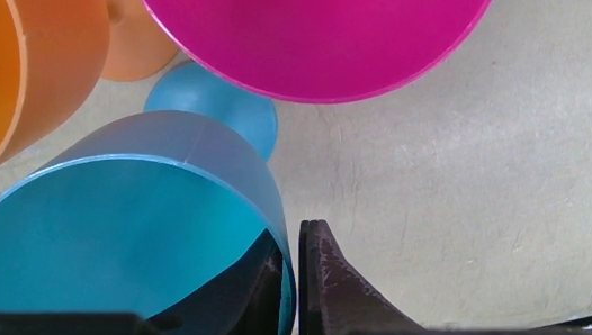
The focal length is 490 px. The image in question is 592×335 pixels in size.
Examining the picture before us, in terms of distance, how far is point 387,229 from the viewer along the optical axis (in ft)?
0.980

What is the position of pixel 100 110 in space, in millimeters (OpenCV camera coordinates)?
(-110, -32, 279)

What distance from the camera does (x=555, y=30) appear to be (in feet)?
0.840

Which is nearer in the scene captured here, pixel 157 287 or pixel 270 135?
pixel 157 287

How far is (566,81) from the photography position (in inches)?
10.44

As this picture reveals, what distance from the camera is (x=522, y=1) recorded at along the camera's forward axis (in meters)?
0.252

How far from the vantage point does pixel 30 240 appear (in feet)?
0.459

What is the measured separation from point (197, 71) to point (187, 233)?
11.7 centimetres

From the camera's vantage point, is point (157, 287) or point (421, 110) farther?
point (421, 110)

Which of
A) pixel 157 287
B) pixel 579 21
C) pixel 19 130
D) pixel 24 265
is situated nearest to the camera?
pixel 19 130

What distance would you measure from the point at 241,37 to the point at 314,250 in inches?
2.22

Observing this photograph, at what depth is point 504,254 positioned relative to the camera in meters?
0.303

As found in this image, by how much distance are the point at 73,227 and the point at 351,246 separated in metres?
0.184

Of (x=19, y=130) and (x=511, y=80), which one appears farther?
(x=511, y=80)

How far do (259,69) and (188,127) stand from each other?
0.037 metres

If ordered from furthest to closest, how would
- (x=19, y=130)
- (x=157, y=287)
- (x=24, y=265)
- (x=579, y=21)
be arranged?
(x=579, y=21) → (x=157, y=287) → (x=24, y=265) → (x=19, y=130)

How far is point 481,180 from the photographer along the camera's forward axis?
0.940 ft

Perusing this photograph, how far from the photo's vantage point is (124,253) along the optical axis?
168 mm

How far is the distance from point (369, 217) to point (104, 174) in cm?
17.7

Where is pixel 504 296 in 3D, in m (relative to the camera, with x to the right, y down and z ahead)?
(0.138, 0.085, 0.313)

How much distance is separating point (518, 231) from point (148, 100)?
23.6 centimetres

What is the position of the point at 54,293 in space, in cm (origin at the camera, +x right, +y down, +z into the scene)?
(-7.1, 3.7, 14.7)

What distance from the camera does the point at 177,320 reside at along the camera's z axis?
0.078 metres
